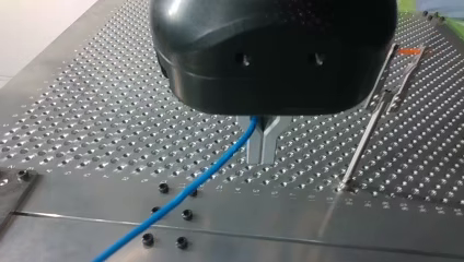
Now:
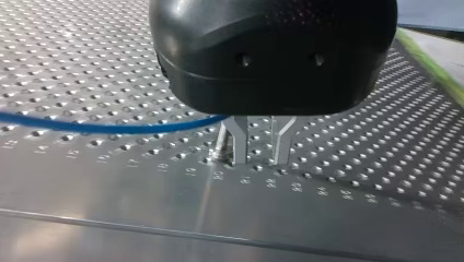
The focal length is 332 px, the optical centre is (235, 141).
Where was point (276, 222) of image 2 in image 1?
[395, 233]
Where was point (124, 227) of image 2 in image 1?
[305, 241]
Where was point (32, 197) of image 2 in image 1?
[248, 223]
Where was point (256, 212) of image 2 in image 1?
[381, 227]
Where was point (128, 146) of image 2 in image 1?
[285, 183]
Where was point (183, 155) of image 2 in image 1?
[321, 187]
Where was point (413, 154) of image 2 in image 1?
out of view
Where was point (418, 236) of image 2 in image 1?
out of view
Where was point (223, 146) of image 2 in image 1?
[349, 180]
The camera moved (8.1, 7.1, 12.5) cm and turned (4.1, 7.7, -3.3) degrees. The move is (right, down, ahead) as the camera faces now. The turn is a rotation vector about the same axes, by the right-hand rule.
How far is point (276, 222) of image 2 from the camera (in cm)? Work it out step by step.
Match in image 1: (395, 233)
Lens distortion: small
Without the rotation = (395, 233) rotated by (-4.1, -7.7, 3.3) degrees = (340, 261)
Disparity in x = 340 - 276 = 64 px
Pixels from centre = 340 - 235 = 105 px
Depth = (focal length * move right - pixels from centre * move ahead) / disparity = (332 * 8.1 - 105 * 12.5) / 64 = (2689.2 - 1312.5) / 64 = 1376.7 / 64 = 21.5 cm
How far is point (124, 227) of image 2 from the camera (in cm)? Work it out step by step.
Match in image 1: (305, 241)
Lens distortion: small
Without the rotation = (305, 241) rotated by (-4.1, -7.7, 3.3) degrees = (254, 268)
Disparity in x = 254 - 124 = 130 px
Pixels from centre = 254 - 235 = 19 px
Depth = (focal length * move right - pixels from centre * move ahead) / disparity = (332 * 8.1 - 19 * 12.5) / 130 = (2689.2 - 237.5) / 130 = 2451.7 / 130 = 18.9 cm
